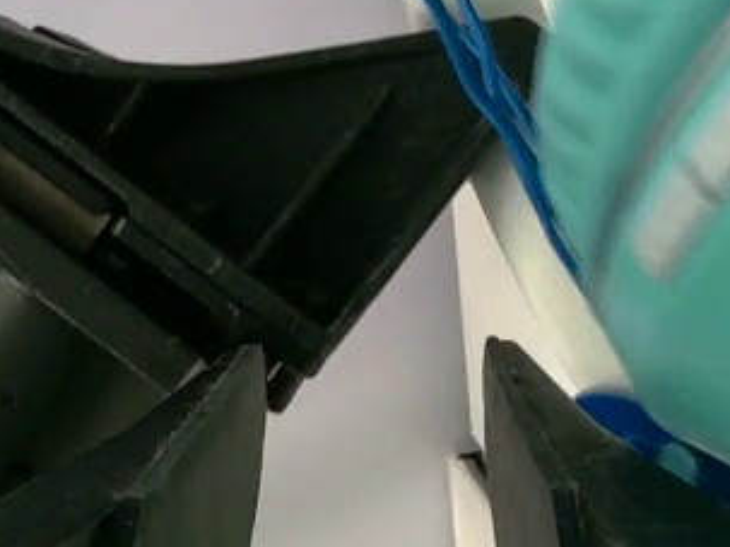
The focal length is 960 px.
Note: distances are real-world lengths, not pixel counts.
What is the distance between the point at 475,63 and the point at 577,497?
128mm

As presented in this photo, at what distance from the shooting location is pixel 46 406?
20.4cm

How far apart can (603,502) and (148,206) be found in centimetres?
12.9

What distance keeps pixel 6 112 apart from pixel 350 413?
0.562m

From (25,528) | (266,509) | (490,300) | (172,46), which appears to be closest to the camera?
(25,528)

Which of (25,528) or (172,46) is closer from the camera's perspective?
(25,528)

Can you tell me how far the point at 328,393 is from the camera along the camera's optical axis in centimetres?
72.9

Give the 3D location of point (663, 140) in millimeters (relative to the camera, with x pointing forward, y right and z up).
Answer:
(85, 27, 12)

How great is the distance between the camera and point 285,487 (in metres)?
0.740

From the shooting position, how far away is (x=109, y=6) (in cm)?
67.9

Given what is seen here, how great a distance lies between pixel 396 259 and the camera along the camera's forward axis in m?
0.200

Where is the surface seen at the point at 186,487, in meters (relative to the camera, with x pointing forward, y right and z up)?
(0.098, -0.018, -0.022)

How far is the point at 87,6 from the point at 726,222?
2.181 feet

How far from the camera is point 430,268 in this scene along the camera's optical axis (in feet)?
2.358

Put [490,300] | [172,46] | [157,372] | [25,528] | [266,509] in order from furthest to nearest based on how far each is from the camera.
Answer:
1. [266,509]
2. [172,46]
3. [490,300]
4. [157,372]
5. [25,528]

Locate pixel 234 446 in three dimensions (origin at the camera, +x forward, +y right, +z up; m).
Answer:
(0.122, -0.016, -0.022)

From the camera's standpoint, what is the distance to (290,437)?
733 mm

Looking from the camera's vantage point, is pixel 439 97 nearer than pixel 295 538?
Yes

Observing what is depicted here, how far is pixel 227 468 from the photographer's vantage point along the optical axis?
11.6 centimetres

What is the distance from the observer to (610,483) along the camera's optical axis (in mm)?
90

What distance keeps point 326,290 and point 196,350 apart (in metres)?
0.029

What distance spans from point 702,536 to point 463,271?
56.5 cm

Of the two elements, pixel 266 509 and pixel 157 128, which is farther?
pixel 266 509
